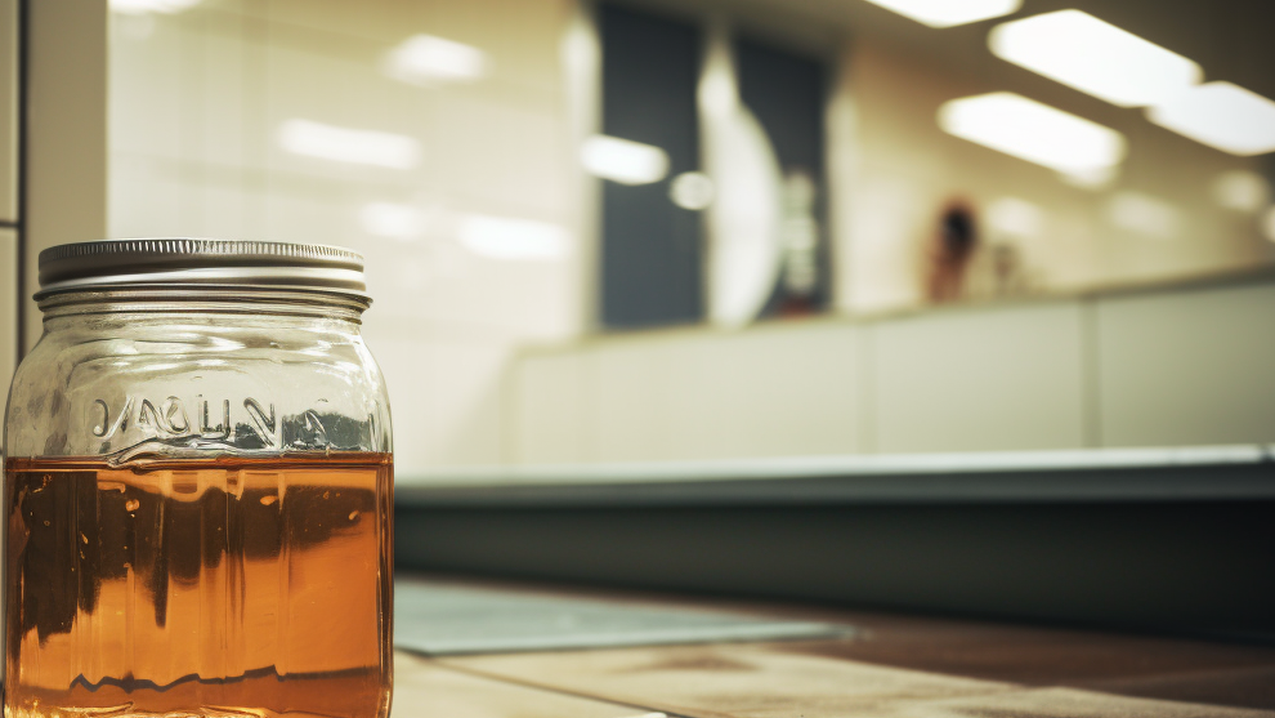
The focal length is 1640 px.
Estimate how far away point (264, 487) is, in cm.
37.3
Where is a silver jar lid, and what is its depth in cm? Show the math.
Position in the image: (200, 266)
Endpoints: (39, 266), (361, 270)
Size in pixels = √((361 - 39)² + (270 - 266)²) = 322 px
Actual size ≈ 7.4 cm
Distance = focal length × actual size / size in pixels = 1640 × 7.4 / 322 = 37.7 cm
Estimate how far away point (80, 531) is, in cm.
37.4
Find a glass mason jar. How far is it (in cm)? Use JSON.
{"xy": [196, 521], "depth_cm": 37.0}
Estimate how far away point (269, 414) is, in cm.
37.9
